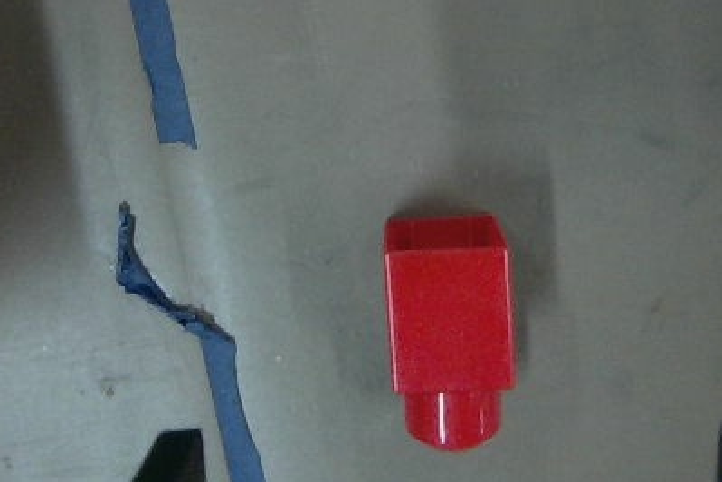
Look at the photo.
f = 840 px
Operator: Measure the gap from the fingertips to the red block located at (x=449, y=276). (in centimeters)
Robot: 5.4 centimeters
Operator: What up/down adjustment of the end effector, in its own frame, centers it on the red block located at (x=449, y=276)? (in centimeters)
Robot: 2.1 centimeters up
